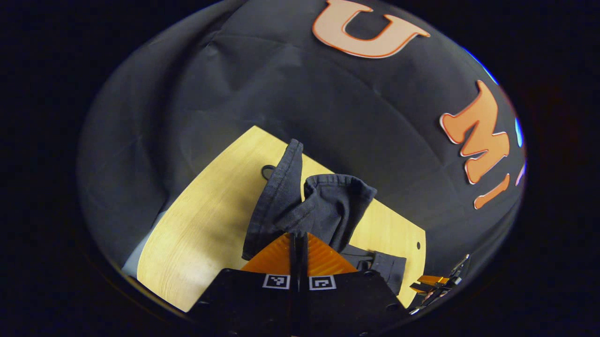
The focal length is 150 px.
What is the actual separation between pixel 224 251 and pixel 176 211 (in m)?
0.128

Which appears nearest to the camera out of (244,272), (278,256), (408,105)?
(244,272)

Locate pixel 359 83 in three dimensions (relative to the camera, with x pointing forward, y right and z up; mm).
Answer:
(230, 117, 195)

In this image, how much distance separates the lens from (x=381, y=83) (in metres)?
0.209

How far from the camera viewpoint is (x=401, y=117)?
0.767 feet

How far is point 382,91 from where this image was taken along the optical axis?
220 mm

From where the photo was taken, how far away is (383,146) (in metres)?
0.294

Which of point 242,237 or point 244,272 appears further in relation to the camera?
point 242,237

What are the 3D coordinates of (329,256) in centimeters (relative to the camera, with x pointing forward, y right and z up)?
(9.5, 2.2, -7.4)

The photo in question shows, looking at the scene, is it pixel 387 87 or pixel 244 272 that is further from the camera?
pixel 387 87

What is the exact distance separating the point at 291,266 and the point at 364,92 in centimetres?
32.2

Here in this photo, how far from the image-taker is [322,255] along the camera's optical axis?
0.098 meters

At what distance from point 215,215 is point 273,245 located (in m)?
0.198

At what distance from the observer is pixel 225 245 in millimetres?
222

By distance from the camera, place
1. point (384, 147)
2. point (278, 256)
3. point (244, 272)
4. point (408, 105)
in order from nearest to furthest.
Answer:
1. point (244, 272)
2. point (278, 256)
3. point (408, 105)
4. point (384, 147)

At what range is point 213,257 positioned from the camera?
195mm

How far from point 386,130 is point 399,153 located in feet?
0.232

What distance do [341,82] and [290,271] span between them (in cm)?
33.4

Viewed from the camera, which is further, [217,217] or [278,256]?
[217,217]

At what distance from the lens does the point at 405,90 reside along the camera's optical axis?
0.631ft

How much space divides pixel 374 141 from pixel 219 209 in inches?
14.35

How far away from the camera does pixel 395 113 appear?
0.772ft

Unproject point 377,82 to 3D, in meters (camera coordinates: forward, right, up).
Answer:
(0.212, 0.149, 0.194)
